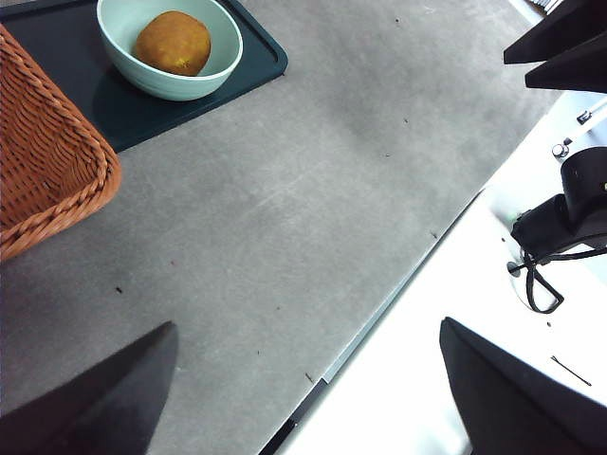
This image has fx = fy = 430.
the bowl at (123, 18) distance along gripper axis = 0.322 m
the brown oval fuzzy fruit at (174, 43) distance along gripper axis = 0.302 m
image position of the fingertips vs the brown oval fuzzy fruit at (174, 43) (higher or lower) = lower
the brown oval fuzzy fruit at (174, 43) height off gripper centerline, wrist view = 0.090 m up
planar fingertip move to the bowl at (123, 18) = 0.168 m to the left, 0.111 m up
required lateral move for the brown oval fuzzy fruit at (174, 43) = left
